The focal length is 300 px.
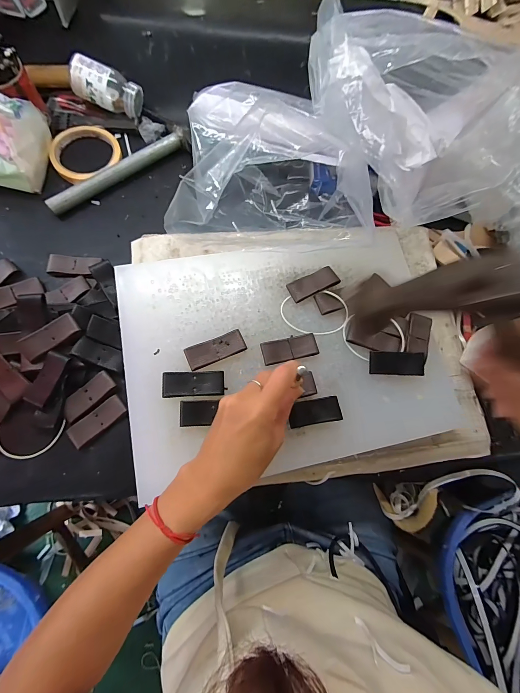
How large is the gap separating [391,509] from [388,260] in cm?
33.3

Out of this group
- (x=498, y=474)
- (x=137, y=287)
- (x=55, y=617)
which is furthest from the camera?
(x=498, y=474)

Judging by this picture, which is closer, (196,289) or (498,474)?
(196,289)

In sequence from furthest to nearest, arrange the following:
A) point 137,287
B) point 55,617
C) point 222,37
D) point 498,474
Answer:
1. point 222,37
2. point 498,474
3. point 137,287
4. point 55,617

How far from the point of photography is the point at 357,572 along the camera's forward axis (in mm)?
377

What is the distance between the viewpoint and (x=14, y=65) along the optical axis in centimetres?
36.8

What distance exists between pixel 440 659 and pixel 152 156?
0.614 metres

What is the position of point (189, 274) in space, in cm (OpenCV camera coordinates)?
(-8.3, -8.5, 35.1)

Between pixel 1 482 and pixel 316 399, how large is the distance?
346 millimetres

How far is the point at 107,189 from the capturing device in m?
0.423

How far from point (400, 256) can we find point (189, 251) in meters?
0.277

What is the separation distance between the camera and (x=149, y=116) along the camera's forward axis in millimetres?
456

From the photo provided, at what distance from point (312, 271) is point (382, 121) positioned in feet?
0.513

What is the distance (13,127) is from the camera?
354mm

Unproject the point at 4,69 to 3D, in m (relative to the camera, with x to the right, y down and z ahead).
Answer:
(-0.308, -0.334, 0.360)

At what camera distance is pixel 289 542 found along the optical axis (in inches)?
16.33

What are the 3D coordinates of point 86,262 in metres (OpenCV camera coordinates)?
(-0.224, -0.109, 0.386)

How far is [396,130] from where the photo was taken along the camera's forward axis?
278mm

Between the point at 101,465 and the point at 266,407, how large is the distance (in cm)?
21.4

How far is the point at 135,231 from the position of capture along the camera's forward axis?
1.366 ft

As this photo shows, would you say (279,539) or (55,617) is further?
(279,539)

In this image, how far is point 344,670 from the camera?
0.652 ft
